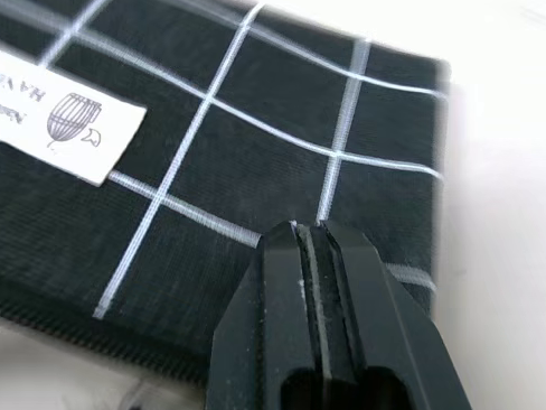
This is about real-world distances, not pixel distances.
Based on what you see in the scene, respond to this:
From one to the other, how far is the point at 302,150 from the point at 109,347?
0.227ft

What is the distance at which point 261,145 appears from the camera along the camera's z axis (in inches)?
4.68

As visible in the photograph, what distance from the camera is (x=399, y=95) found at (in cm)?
14.1

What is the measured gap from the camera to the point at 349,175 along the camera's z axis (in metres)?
0.121

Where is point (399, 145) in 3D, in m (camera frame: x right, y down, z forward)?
(0.037, -0.018, 0.130)

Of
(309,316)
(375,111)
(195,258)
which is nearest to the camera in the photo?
(309,316)

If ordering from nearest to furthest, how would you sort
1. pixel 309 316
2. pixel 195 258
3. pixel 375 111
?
pixel 309 316, pixel 195 258, pixel 375 111

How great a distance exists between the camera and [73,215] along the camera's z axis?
0.303ft

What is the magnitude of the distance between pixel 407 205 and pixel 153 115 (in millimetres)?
71

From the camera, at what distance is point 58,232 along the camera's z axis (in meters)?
0.089

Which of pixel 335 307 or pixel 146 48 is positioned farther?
pixel 146 48

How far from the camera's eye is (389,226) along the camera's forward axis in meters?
0.114

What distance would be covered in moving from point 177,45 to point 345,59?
0.055m

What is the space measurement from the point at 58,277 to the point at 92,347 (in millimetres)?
15

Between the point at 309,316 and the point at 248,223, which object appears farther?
the point at 248,223

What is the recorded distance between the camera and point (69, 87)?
0.354 feet

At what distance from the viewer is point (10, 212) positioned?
89 mm

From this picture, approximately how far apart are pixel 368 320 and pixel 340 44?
4.43 inches

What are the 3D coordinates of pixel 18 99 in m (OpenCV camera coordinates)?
(-0.061, -0.025, 0.102)

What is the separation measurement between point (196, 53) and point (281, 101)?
2.9 centimetres

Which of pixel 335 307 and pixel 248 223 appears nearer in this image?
pixel 335 307

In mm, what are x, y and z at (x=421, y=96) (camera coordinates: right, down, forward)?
(48, -35, 143)

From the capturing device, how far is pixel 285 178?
11.6cm
